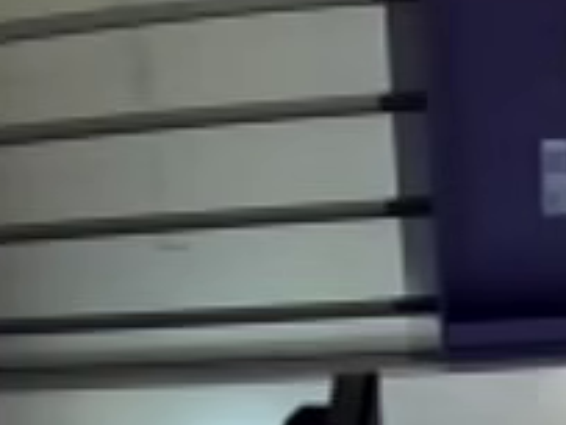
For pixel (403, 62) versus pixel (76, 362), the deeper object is pixel (76, 362).
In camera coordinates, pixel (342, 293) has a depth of 51.1 cm.
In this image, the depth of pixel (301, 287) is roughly 51.3 cm.
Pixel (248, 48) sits 47.9 cm from the camera.
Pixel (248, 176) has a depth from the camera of 49.8 cm.
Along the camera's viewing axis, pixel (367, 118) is 48.1 cm out.
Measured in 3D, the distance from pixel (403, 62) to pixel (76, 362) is 22.8 cm.
